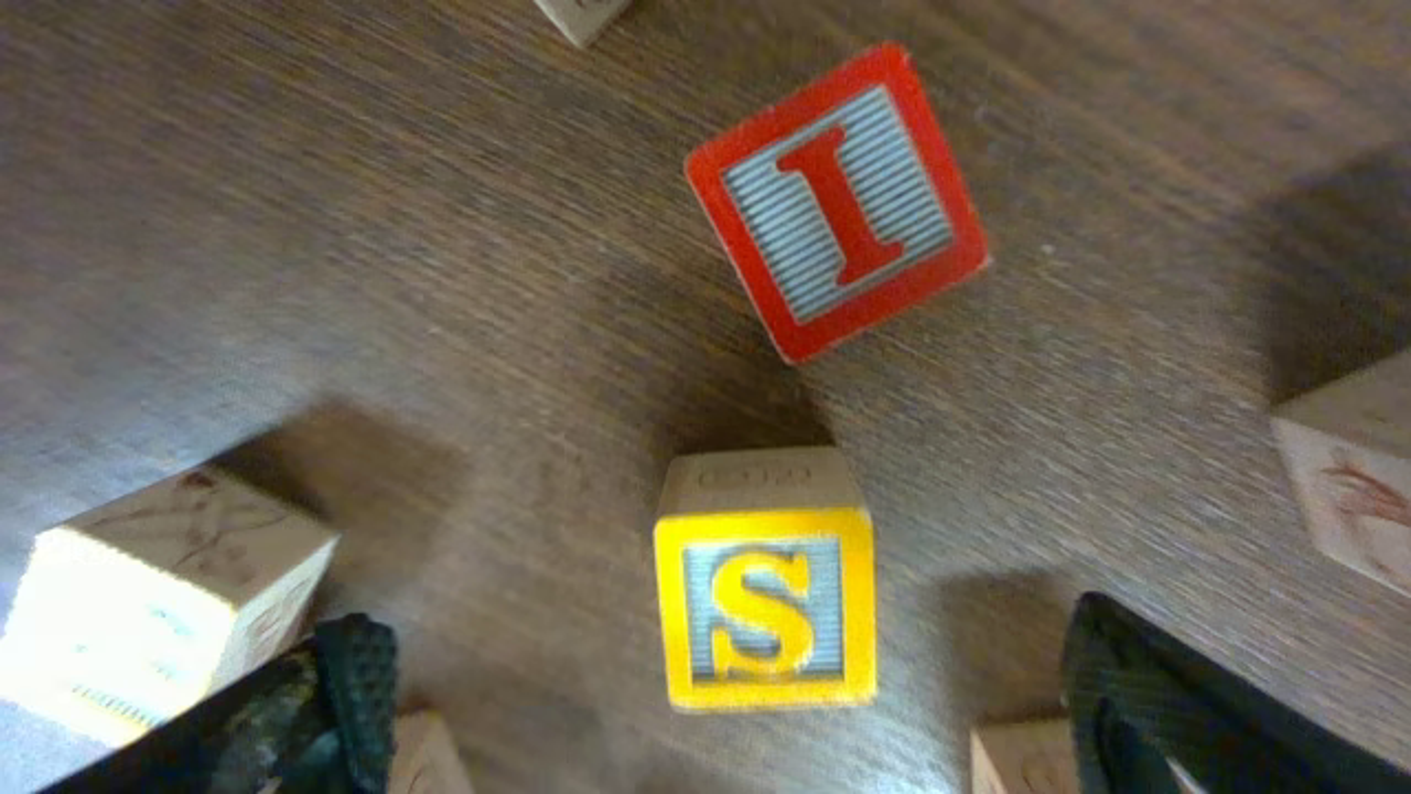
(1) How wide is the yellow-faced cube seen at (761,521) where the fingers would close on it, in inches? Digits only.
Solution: 1.2
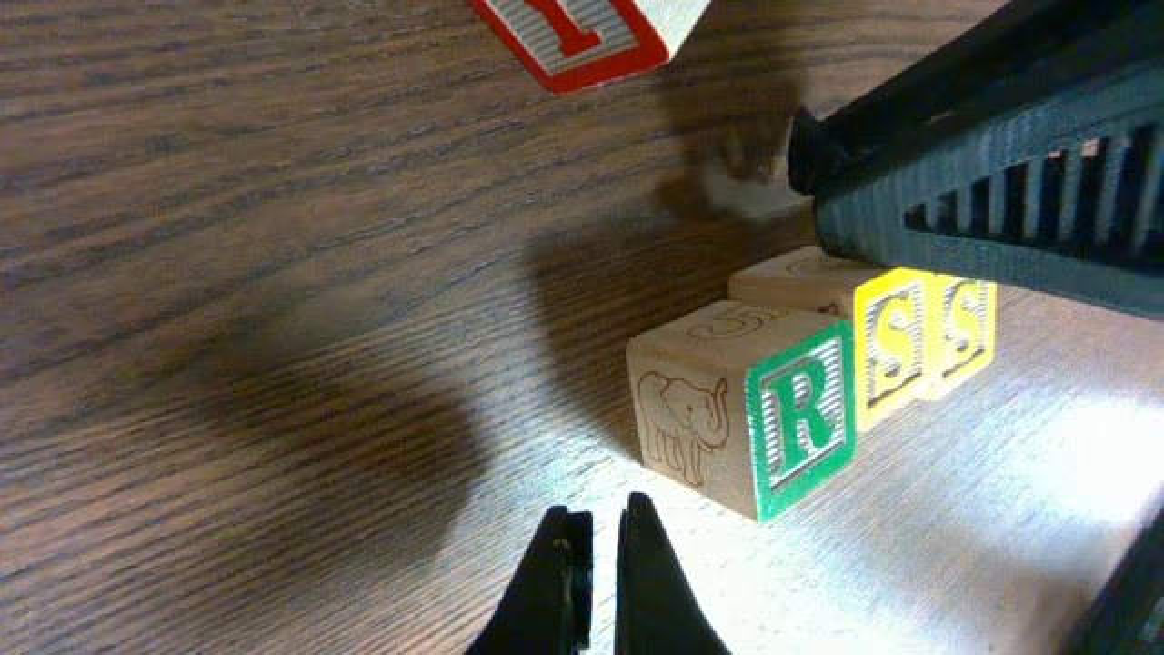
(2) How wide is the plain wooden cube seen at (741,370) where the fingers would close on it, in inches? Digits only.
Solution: 1.6
